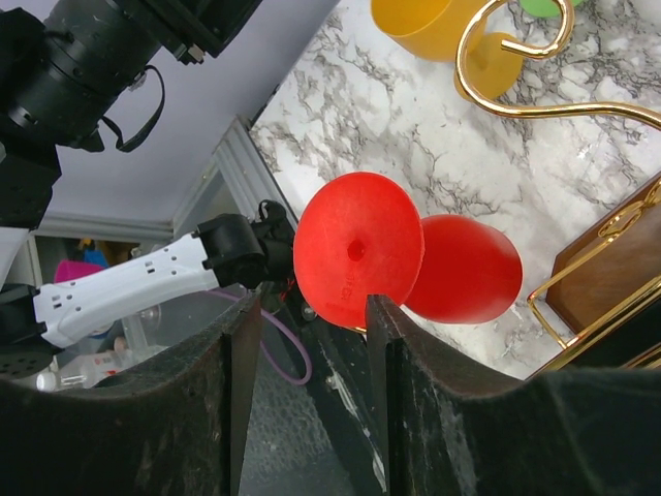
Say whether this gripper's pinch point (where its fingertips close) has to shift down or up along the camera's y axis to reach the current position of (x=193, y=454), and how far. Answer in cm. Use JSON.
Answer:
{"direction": "down", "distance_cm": 1.8}

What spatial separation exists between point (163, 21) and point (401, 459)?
0.266m

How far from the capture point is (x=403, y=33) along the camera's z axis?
341mm

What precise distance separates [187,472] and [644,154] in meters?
0.421

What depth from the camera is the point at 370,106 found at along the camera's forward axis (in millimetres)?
538

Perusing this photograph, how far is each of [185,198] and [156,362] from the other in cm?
79.2

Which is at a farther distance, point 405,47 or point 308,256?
point 405,47

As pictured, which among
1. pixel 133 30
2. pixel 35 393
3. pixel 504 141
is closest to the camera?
pixel 35 393

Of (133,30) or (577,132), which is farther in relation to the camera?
(577,132)

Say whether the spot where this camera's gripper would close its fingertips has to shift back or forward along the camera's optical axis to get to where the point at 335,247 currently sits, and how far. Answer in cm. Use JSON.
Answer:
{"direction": "forward", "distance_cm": 4.9}

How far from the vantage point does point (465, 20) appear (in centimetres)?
31.4

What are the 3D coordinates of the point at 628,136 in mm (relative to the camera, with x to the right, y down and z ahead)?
(261, -100, 354)

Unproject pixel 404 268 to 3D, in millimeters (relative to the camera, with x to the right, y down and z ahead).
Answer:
(31, 8, 176)

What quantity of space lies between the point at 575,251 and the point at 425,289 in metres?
0.200

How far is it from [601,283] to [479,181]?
15.5 cm

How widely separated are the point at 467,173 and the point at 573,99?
0.119 m

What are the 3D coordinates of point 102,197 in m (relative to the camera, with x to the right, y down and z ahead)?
(-0.415, -0.094, 0.728)

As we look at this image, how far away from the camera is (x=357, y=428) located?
518mm

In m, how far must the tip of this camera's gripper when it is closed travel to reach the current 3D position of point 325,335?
0.423

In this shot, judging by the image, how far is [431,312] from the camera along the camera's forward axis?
26.5cm

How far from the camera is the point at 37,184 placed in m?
0.286

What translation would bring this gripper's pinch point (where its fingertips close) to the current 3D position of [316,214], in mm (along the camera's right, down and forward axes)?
(-1, -36, 58)

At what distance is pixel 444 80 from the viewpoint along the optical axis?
47.1cm

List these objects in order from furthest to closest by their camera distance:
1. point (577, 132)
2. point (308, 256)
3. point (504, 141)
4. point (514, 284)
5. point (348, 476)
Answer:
point (348, 476) → point (504, 141) → point (577, 132) → point (514, 284) → point (308, 256)

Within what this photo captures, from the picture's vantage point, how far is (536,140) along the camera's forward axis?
15.85 inches

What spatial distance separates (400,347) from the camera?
94mm
